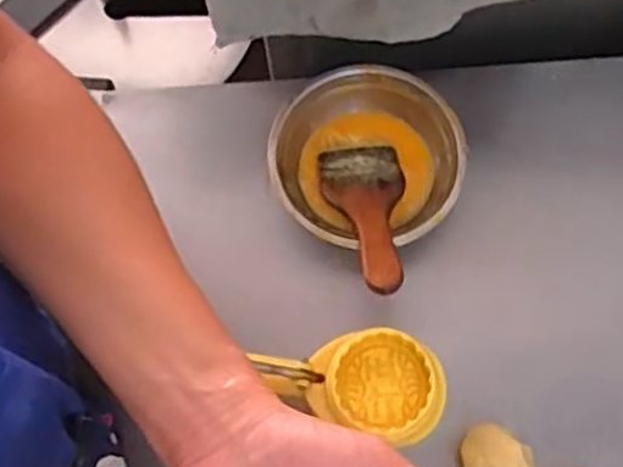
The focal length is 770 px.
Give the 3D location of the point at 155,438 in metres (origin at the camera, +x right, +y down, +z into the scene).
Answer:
(-0.076, 0.100, 0.402)

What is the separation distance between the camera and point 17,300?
443 millimetres

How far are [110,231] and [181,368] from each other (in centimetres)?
8.0

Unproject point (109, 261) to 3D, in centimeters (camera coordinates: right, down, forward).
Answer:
(-10.2, 1.3, 40.5)

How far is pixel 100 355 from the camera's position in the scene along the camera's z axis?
40.7 centimetres

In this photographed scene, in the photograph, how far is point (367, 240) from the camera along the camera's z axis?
623 mm

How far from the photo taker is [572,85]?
88.1 centimetres

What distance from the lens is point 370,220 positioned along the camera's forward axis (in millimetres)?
638

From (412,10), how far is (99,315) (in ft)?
1.269

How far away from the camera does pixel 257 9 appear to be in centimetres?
65.5

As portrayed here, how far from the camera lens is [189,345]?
40.6 centimetres

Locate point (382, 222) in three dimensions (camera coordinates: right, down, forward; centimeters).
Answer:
(6.0, -1.1, 63.8)

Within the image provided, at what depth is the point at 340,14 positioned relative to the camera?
2.174 feet

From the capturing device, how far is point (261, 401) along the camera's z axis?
0.398m
